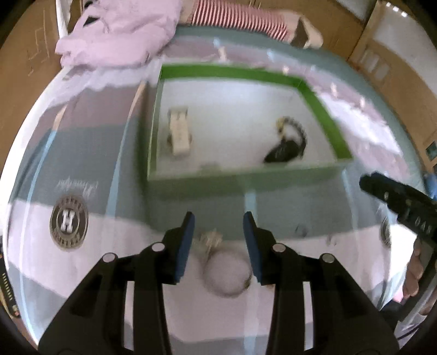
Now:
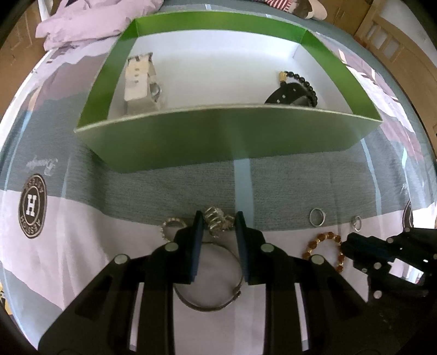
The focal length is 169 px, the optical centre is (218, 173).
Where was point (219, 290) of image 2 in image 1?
[236, 282]
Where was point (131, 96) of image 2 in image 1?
[178, 148]
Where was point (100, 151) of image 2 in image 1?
[159, 188]
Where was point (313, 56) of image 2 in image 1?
[307, 101]
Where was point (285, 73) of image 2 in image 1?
[283, 119]
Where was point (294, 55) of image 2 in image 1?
[291, 98]
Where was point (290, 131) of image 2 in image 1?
[283, 176]
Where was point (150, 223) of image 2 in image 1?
hidden
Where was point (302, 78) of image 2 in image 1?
[297, 123]
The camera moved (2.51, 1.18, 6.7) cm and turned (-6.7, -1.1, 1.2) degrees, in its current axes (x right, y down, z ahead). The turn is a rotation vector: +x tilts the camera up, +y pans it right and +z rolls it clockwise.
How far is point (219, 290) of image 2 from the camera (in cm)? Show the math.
In image 1: (236, 282)
Lens distortion: too large to triangulate
Depth ≈ 11.1 cm
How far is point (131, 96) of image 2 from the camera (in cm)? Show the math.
In image 1: (178, 148)
Lens distortion: too large to triangulate
Depth ≈ 10.4 cm
